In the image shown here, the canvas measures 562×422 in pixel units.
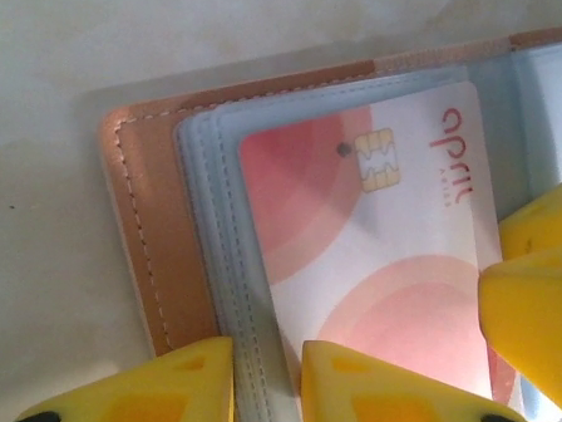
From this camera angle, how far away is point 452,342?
109 millimetres

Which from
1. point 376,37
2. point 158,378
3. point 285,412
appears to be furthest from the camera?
point 376,37

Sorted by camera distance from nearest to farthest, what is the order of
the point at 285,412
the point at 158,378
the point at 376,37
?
the point at 158,378, the point at 285,412, the point at 376,37

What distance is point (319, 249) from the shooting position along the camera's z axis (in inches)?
3.69

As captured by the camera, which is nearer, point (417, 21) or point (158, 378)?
point (158, 378)

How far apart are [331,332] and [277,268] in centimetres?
1.8

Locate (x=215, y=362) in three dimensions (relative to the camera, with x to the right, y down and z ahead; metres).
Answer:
(-0.011, 0.024, 0.081)

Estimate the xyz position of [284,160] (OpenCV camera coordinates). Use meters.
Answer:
(0.001, -0.009, 0.089)

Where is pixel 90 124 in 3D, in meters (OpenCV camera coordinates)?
(-0.035, -0.016, 0.088)

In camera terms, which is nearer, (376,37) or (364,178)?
(364,178)

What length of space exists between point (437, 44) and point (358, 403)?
93 mm

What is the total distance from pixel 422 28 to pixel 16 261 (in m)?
0.105

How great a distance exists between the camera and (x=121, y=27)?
90mm

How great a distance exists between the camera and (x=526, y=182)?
0.411 feet

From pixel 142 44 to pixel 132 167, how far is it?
0.081 feet

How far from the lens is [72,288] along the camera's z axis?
0.088m

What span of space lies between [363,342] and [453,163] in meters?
0.041

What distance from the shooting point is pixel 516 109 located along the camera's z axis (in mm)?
123

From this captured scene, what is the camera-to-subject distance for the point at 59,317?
0.087 metres

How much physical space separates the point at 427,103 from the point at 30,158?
7.6 centimetres

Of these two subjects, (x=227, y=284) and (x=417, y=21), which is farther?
(x=417, y=21)

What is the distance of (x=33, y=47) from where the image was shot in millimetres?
83

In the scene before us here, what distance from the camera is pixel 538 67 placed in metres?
0.125
